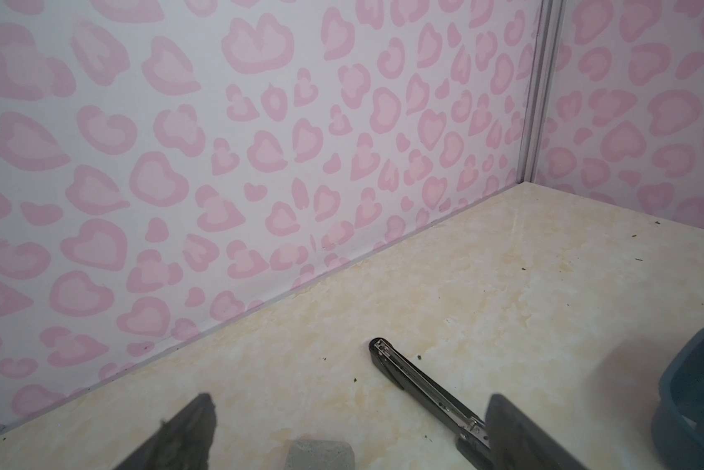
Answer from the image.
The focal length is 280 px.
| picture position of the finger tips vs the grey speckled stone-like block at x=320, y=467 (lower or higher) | higher |
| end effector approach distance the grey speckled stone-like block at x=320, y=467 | 90 mm |
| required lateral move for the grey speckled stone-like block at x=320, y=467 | left |
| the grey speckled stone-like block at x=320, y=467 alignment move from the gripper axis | left 23 mm, then down 204 mm |
